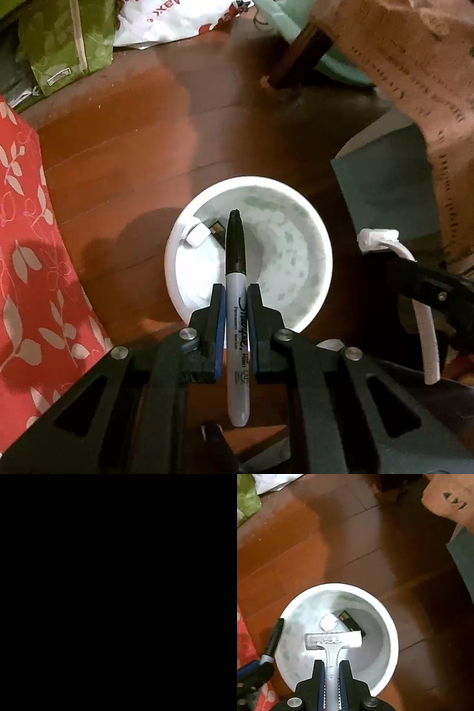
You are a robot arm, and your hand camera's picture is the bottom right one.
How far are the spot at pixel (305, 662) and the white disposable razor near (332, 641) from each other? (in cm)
Looks like 22.8 cm.
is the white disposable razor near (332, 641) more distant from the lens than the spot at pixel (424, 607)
Nope.
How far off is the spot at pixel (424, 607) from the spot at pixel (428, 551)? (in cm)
14.2 cm or so.
